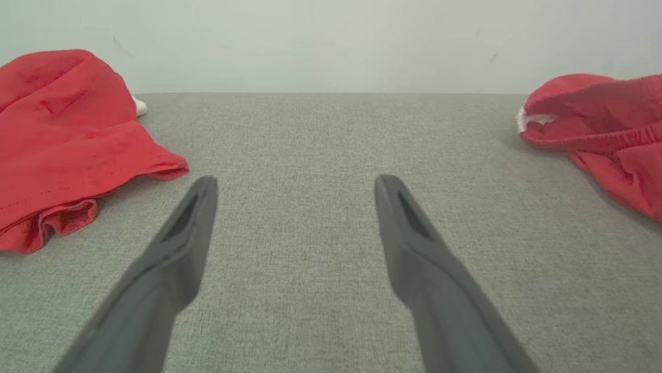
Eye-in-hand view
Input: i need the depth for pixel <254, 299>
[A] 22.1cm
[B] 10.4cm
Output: A
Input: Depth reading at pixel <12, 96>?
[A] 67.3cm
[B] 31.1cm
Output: B
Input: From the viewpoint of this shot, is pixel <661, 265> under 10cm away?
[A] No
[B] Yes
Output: A
